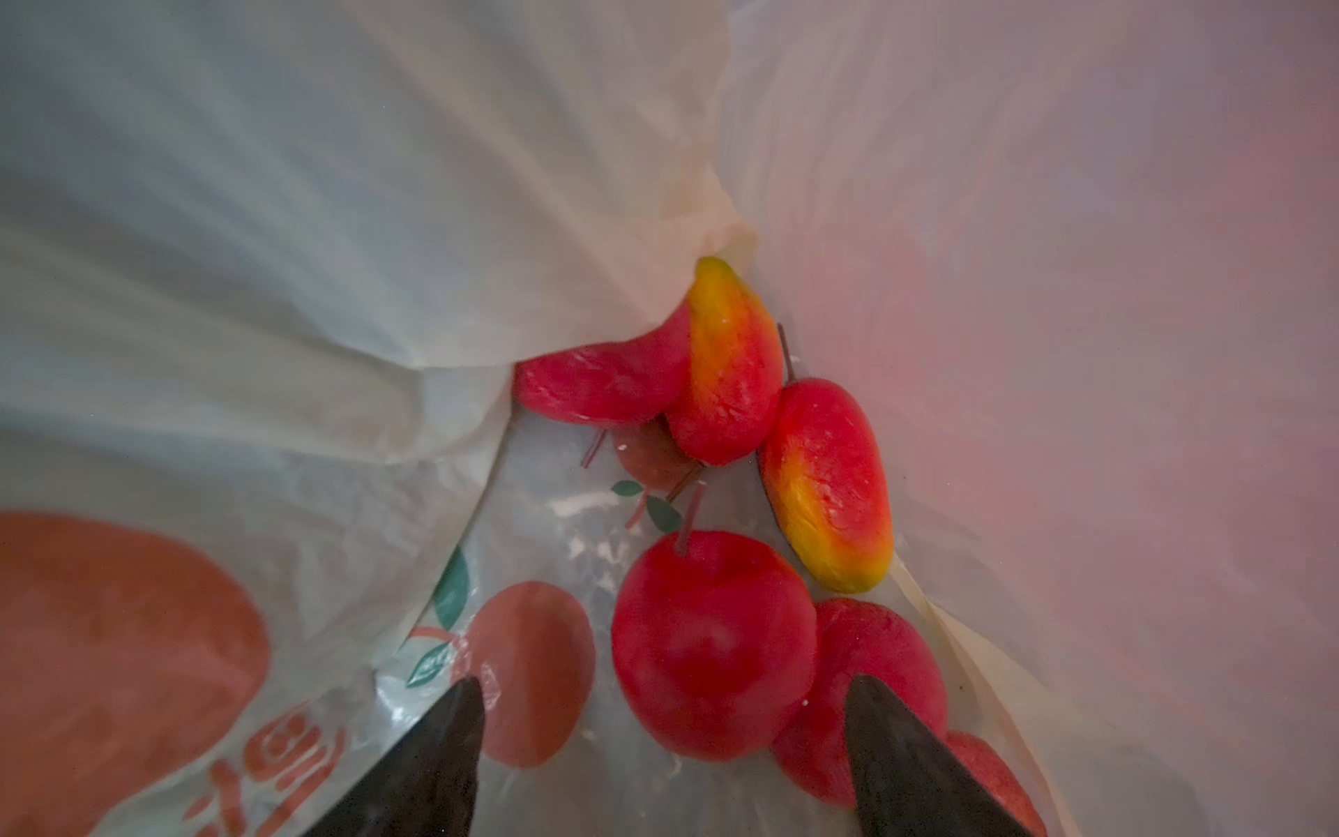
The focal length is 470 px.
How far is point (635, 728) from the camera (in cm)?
15.5
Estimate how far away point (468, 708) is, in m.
0.087
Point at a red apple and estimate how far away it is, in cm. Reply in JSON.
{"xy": [713, 612], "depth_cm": 13.1}
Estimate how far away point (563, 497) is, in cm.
16.1
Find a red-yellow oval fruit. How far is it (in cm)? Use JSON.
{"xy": [825, 480], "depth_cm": 18.1}
